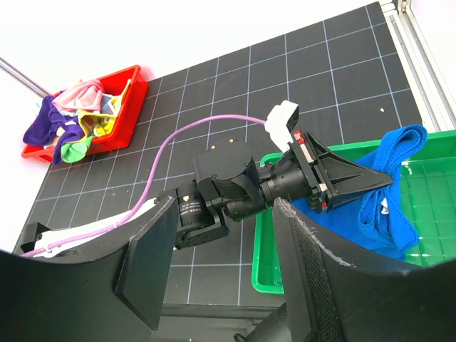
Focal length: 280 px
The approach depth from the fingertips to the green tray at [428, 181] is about 19.3 cm.
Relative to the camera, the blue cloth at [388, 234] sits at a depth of 33.5 cm.
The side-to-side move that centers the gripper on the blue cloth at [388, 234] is 19.6 cm to the right.
